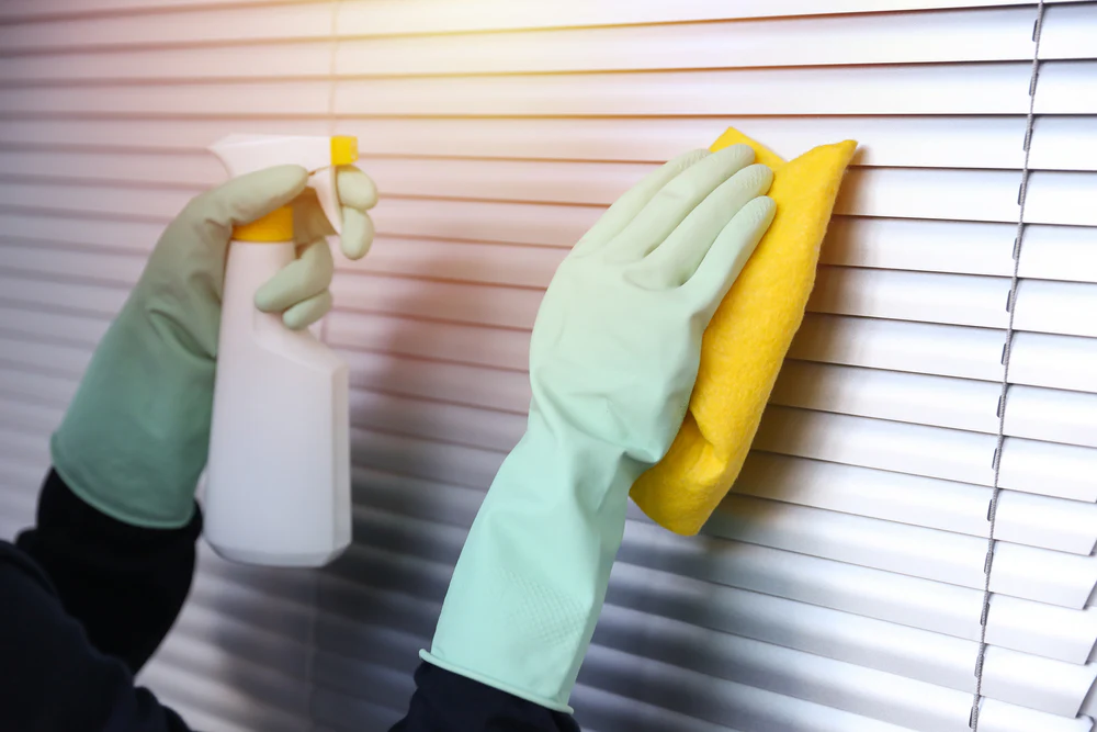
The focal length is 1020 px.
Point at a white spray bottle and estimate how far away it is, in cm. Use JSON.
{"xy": [275, 385], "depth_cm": 60.5}
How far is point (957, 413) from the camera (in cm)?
54.3
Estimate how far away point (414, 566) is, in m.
0.74
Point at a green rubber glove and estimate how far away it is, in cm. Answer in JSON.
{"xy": [598, 421], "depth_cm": 51.5}
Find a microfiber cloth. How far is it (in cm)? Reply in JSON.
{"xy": [746, 340], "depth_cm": 51.1}
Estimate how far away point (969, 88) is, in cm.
52.4
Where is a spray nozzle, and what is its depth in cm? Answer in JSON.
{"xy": [290, 154], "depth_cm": 59.0}
